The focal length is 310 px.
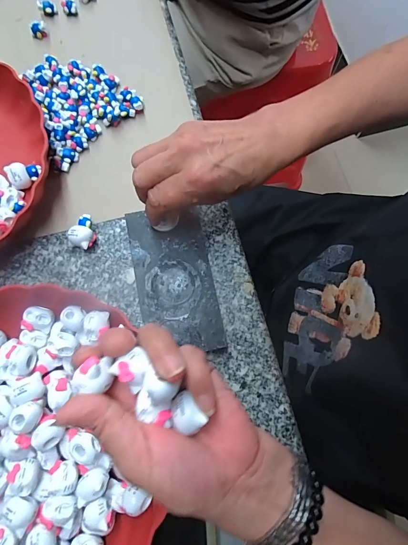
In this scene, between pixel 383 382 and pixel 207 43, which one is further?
pixel 207 43

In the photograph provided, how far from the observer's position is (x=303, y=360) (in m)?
0.333

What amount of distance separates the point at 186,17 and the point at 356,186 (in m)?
0.519

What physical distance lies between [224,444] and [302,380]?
170mm

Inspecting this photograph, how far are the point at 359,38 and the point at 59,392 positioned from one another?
1.569 metres

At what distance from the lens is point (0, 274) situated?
0.320 meters

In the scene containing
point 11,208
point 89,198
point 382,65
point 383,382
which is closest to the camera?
point 383,382

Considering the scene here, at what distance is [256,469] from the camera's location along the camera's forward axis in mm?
191

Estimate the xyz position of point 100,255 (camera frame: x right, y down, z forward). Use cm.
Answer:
(-10.8, -1.8, 32.6)

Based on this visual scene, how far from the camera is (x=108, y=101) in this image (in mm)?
356

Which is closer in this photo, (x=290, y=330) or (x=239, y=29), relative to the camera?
(x=290, y=330)

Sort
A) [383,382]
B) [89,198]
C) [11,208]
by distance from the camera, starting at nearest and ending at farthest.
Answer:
[383,382] → [11,208] → [89,198]

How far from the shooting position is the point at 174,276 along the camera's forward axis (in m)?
0.302

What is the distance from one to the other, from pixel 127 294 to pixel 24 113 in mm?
227

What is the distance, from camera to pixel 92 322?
0.272 m

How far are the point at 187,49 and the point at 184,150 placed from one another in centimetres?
44.2

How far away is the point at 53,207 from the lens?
1.110ft

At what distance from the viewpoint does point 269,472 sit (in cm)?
19.5

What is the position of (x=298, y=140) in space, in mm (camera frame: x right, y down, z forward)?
(80, -112, 264)

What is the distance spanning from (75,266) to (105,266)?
0.103ft

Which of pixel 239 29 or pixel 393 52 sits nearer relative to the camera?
pixel 393 52

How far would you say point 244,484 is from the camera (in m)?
0.186

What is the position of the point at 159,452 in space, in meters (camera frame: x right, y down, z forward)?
(-0.025, 0.099, 0.171)
